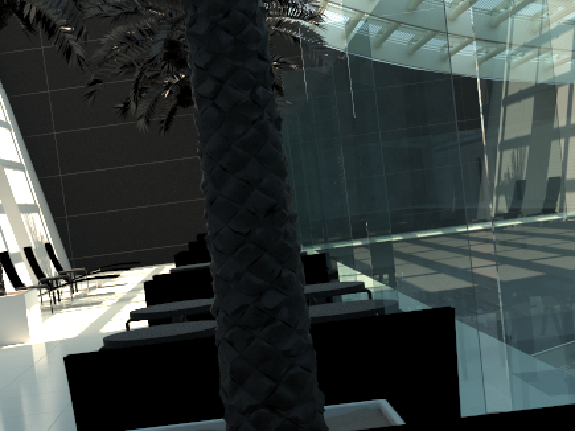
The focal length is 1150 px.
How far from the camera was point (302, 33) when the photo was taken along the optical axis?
28.9 feet

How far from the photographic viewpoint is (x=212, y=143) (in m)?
3.62

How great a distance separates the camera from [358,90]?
599 cm

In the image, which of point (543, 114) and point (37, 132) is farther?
point (37, 132)

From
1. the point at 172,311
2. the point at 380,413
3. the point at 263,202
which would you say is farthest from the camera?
the point at 172,311

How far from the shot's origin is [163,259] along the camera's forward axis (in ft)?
111

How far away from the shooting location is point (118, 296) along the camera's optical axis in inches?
856

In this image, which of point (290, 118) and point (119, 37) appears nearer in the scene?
point (290, 118)

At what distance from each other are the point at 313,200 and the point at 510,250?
8.52 m

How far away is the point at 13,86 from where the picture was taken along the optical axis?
33.6 meters

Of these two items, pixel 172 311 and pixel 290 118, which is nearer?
pixel 172 311

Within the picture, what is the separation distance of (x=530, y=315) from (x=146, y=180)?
102ft

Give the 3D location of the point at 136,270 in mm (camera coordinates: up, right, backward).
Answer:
(-1536, -4230, -32187)

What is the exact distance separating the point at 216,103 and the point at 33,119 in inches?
1221

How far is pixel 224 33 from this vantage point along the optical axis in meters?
3.61

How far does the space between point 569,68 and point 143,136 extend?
3114cm

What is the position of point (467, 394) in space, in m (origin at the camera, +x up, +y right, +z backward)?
(-0.93, 0.93, -6.03)

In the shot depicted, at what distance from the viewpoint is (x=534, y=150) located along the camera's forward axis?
317 cm

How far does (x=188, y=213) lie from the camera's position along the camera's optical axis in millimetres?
33937

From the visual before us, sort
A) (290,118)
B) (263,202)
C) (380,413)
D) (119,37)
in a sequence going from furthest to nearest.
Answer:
(119,37) > (290,118) > (380,413) > (263,202)

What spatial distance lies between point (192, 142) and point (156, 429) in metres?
30.1

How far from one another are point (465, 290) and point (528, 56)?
9.80 feet

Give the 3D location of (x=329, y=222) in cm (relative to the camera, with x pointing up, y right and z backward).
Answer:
(-6, 31, -884)
